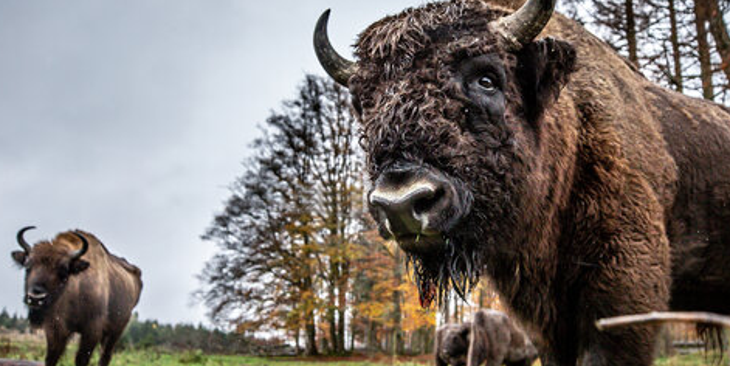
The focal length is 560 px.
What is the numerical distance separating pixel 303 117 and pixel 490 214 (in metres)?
26.3

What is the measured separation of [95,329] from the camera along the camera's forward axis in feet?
30.7

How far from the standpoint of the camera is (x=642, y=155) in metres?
3.31

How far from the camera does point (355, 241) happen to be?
81.7 ft

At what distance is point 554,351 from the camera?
10.7 feet

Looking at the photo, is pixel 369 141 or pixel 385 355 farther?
pixel 385 355

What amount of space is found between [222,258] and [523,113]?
78.2 ft

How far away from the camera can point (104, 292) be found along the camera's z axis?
9.91m

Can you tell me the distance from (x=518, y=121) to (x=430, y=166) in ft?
2.31

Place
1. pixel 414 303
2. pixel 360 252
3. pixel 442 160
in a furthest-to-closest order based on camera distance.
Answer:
1. pixel 360 252
2. pixel 414 303
3. pixel 442 160

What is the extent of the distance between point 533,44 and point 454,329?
919 cm

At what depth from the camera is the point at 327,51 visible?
347 centimetres

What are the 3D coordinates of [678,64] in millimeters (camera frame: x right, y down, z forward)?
(6652, -2519, 11824)

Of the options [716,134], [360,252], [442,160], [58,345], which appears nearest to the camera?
[442,160]

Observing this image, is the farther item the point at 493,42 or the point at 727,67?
the point at 727,67

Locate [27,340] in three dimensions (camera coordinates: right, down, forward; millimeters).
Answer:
(-10967, 5107, 18336)

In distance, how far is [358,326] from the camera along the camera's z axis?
27303 mm

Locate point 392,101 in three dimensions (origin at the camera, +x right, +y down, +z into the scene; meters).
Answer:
(0.13, -0.39, 2.65)

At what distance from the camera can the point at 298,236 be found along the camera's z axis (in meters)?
25.3

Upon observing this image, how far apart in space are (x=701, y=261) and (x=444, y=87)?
2.34m

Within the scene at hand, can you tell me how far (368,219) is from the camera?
3580mm

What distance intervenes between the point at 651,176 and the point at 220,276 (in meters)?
23.6
